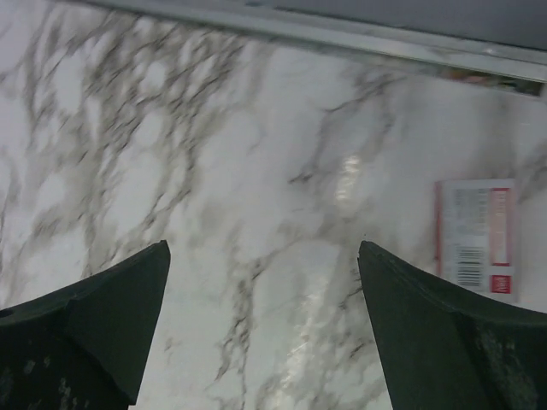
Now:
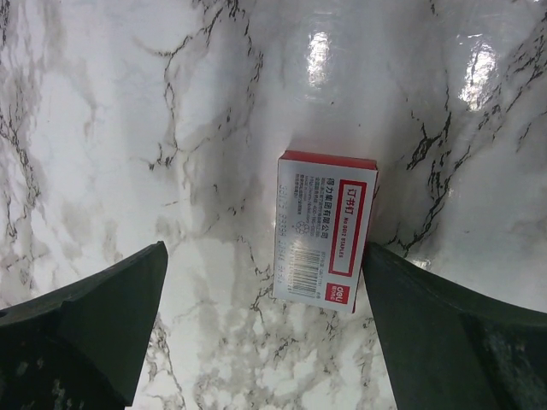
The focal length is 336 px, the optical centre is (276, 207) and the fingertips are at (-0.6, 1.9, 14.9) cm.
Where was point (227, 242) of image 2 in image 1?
[335, 244]
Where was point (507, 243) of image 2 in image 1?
out of view
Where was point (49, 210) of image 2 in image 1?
[191, 205]
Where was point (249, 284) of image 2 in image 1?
[343, 283]
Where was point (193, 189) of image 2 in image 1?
[319, 200]
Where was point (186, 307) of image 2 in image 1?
[280, 301]
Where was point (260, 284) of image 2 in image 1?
[353, 283]
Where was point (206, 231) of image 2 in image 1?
[320, 234]
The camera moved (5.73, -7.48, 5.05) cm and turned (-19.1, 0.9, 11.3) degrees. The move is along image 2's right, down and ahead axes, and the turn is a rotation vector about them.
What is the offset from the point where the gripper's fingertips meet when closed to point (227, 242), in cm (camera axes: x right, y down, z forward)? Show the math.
In image 1: (335, 244)
Lens distortion: small
Corrected for the turn = (335, 244) rotated by (19.1, -0.9, -11.3) degrees = (326, 119)
Parallax in y = 119 - 242 = -123 px
Pixels from centre = 119 - 207 = -88 px
Depth = (focal length * move down - pixels from centre * move ahead) / parallax = (336 * (-7.48) - (-88) * 5.05) / (-123) = (-2513.28 - (-444.4)) / (-123) = -2068.88 / (-123) = 16.8 cm
Right of the camera = (x - centre x) * depth / focal length = (227 - 276) * 16.8 / 336 = -2.5 cm
Down from the camera = (y - centre y) * depth / focal length = (242 - 207) * 16.8 / 336 = 1.8 cm
From the fingertips = (right, down, depth) - fingertips = (-2.5, 1.8, 16.8) - (-0.6, 1.9, 14.9) = (-1.9, -0.1, 1.9) cm
Between the fingers? maybe
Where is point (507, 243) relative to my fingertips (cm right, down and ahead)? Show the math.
In image 1: out of view, so can't triangulate
Estimated depth: about 13.3 cm
Right of the camera: about 9.3 cm
Down from the camera: about 1.5 cm
From the fingertips = (right, down, depth) - fingertips = (9.3, 1.5, 13.3) - (-0.6, 1.9, 14.9) = (9.9, -0.4, -1.6) cm
Between the fingers? no
